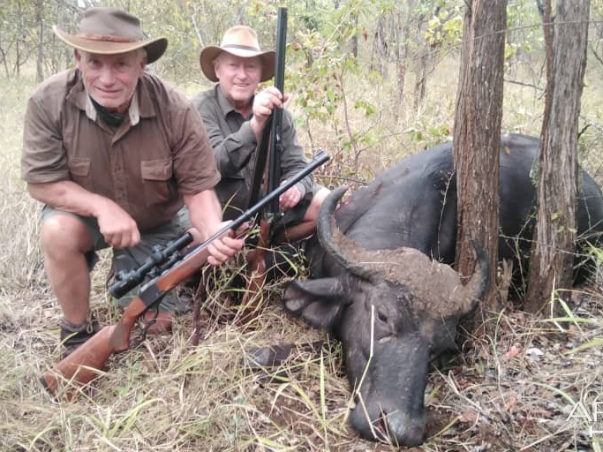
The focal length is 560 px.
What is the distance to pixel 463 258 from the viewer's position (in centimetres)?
329

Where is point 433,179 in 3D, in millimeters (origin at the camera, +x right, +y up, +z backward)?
(846, 299, -3629)

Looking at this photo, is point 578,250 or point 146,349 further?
point 578,250

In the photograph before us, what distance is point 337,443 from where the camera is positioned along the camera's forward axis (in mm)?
2408

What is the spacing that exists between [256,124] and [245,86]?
65 centimetres

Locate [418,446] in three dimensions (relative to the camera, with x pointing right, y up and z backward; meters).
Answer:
(0.49, -0.92, -2.36)

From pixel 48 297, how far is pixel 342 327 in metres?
2.03

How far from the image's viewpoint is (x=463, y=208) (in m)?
3.23

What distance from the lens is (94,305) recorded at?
3.60 metres

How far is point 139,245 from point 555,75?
264cm

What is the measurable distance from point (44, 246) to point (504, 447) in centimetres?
256

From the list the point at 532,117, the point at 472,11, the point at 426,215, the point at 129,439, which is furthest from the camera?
the point at 532,117

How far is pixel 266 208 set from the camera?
3452 mm

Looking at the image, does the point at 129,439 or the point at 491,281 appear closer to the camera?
the point at 129,439

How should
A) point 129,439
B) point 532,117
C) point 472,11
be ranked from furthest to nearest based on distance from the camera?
1. point 532,117
2. point 472,11
3. point 129,439

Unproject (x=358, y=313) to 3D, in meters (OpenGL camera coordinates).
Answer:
(0.30, -0.45, -2.90)

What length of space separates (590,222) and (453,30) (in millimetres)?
1984

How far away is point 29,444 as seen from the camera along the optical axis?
92.7 inches

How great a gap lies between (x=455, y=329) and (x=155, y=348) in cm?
166

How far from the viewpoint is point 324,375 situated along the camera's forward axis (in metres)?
2.85

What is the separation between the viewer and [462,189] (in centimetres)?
322

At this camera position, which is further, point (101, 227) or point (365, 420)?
point (101, 227)

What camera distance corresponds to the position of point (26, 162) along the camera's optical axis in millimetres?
3070
